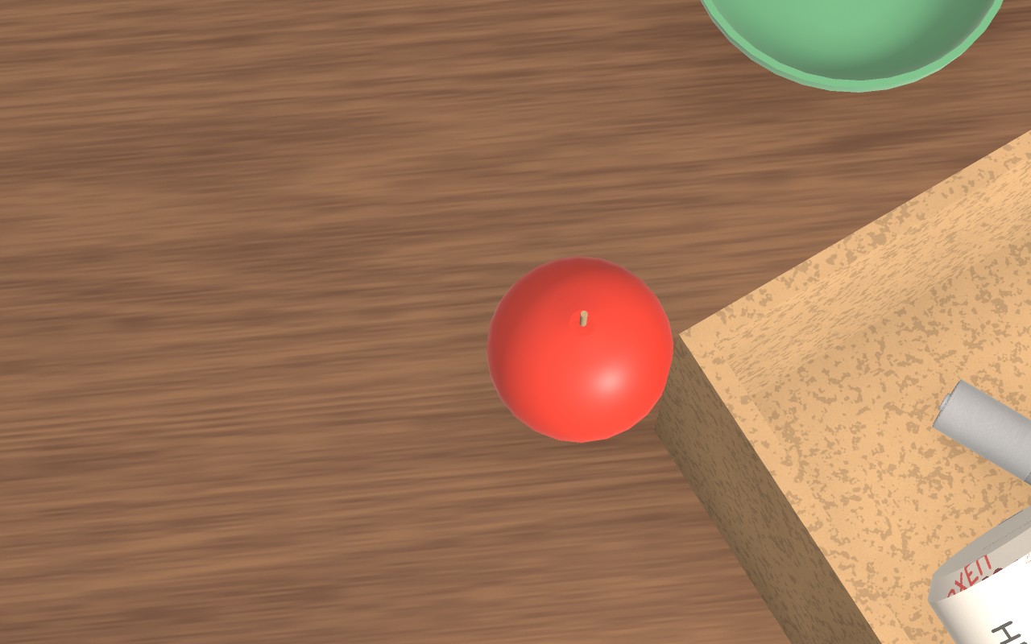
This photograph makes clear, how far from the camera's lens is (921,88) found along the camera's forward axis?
884 millimetres

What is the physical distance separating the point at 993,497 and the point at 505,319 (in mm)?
197

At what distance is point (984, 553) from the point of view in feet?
2.471

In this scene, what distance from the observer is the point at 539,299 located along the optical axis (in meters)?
0.793

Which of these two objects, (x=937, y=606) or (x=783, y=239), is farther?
(x=783, y=239)

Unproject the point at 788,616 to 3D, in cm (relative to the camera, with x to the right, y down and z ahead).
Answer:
(9.8, 10.6, 79.6)

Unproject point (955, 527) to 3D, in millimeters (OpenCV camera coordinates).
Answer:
(164, 77, 826)

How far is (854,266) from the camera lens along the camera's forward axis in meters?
0.741

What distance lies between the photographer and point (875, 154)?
875mm

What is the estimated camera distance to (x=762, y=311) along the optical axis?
728mm

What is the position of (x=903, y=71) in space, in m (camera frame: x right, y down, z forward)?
(0.152, -0.098, 0.867)

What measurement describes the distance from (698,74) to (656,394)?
151mm

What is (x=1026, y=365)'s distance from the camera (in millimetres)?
846

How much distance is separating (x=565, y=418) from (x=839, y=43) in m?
0.206

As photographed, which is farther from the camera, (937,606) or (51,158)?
(51,158)

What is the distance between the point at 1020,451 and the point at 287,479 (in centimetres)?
27.3

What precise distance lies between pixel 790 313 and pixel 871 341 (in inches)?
4.20

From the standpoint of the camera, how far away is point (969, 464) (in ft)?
2.735

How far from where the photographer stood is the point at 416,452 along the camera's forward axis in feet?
2.744

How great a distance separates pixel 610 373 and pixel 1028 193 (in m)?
0.165
